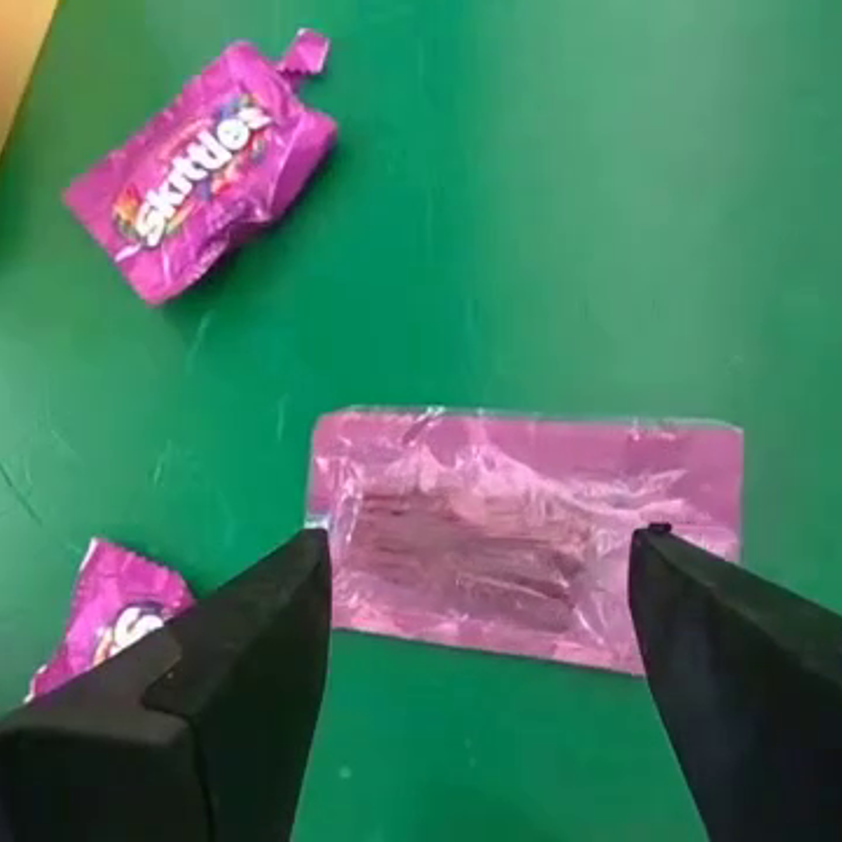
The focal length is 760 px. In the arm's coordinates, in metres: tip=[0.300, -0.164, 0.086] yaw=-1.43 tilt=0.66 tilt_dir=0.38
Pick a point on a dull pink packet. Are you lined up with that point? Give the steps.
Dull pink packet: pixel (529, 536)
Where the gripper would land if it went straight down: (518, 601)
Error right in the image ≈ 0.003 m
Error up in the image ≈ 0.017 m
Image right, in the arm's axes = (cos(yaw), sin(yaw)) = (cos(-1.43), sin(-1.43)) = (0.140, -0.990)
Image up, in the arm's axes = (-sin(yaw), cos(yaw)) = (0.990, 0.140)
Move = error right · image right + error up · image up = 0.003 · (0.140, -0.990) + 0.017 · (0.990, 0.140) = (0.017, -0.001) m
New position = tip + move = (0.300, -0.164) + (0.017, -0.001) = (0.317, -0.165) m
Length of the move = √(0.017² + (-0.001)²) = 0.017 m
Lined up (within 0.02 m)? 0.017 < 0.02, so yes
